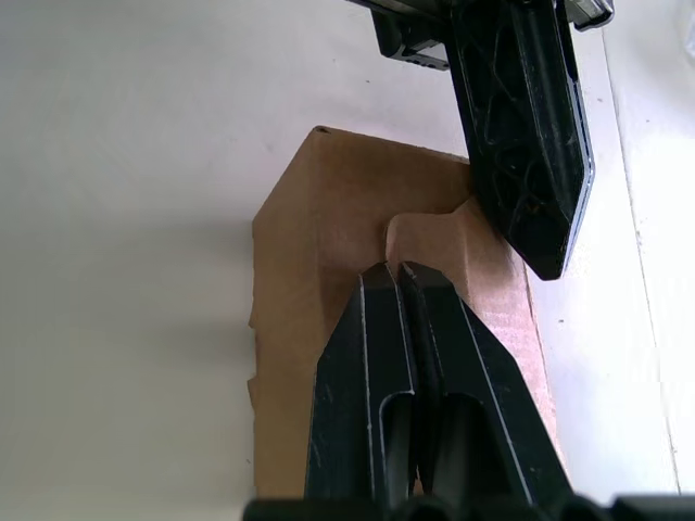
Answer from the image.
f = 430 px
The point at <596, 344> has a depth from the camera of 21.1 centimetres.
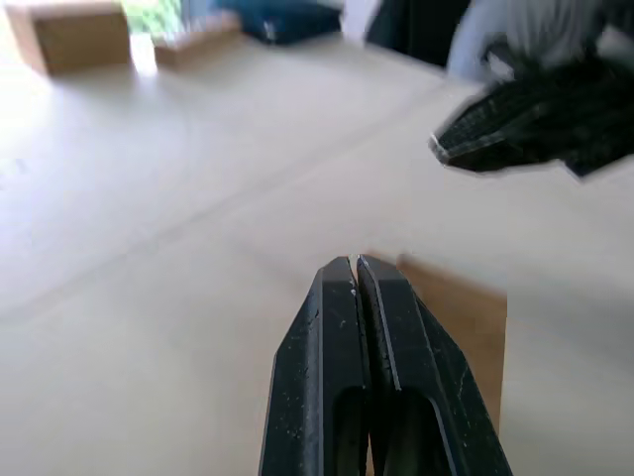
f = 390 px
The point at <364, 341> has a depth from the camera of 6.6 centimetres.
